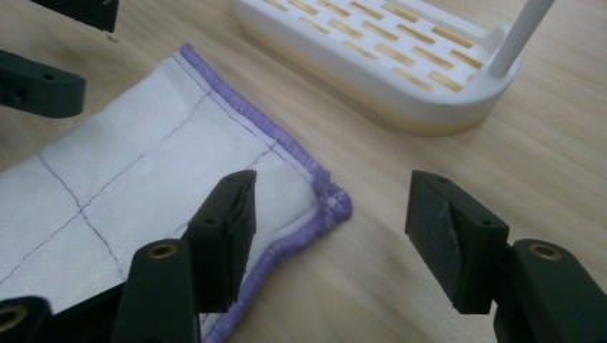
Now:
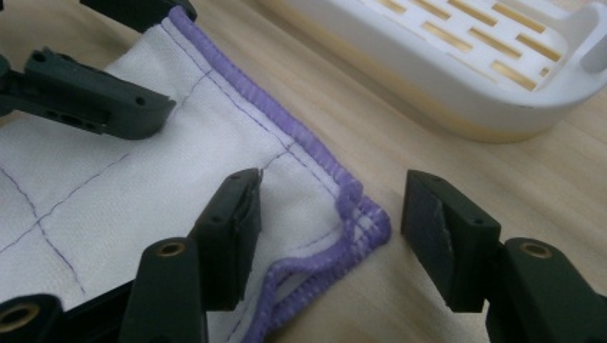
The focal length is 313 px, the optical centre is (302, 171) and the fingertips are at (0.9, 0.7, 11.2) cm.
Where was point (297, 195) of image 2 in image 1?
[281, 181]
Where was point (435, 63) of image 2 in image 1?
[382, 79]
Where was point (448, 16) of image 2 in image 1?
[397, 38]
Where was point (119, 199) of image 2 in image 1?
[140, 190]
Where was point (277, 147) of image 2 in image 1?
[263, 147]
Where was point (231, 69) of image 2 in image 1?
[226, 89]
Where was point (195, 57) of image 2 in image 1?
[199, 81]
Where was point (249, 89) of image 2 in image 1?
[241, 104]
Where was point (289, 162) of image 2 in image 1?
[273, 157]
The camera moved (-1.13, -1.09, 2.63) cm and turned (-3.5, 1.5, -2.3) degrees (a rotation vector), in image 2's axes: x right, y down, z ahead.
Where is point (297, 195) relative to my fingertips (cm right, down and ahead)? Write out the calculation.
Match in image 1: (281, 181)
Lens distortion: small
Corrected for the turn = (281, 181) rotated by (3.5, -1.5, 2.3) degrees = (273, 161)
Shift in y = 161 - 195 = -34 px
Pixels from centre = 161 - 171 = -10 px
Depth = (focal length * move down - pixels from centre * move ahead) / shift = (313 * (-1.09) - (-10) * 2.63) / (-34) = (-341.17 - (-26.3)) / (-34) = -314.87 / (-34) = 9.3 cm
Right of the camera = (x - centre x) * depth / focal length = (297 - 302) * 9.3 / 313 = -0.1 cm
Down from the camera = (y - centre y) * depth / focal length = (195 - 171) * 9.3 / 313 = 0.7 cm
Offset = (right, down, depth) - fingertips = (-0.1, 0.7, 9.3) - (0.9, 0.7, 11.2) = (-1.0, 0.0, -1.9) cm
Between the fingers? yes
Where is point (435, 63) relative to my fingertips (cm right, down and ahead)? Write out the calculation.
Match in image 1: (382, 79)
Lens distortion: small
Corrected for the turn = (382, 79) rotated by (3.5, -1.5, 2.3) degrees = (379, 62)
Shift in x = 379 - 435 = -56 px
Pixels from centre = 379 - 302 = 77 px
Depth = (focal length * move right - pixels from centre * move ahead) / shift = (313 * (-1.13) - 77 * 2.63) / (-56) = (-353.69 - 202.51) / (-56) = -556.2 / (-56) = 9.9 cm
Right of the camera = (x - centre x) * depth / focal length = (435 - 302) * 9.9 / 313 = 4.2 cm
Down from the camera = (y - centre y) * depth / focal length = (63 - 171) * 9.9 / 313 = -3.4 cm
Offset = (right, down, depth) - fingertips = (4.2, -3.4, 9.9) - (0.9, 0.7, 11.2) = (3.3, -4.1, -1.3) cm
Between the fingers? no
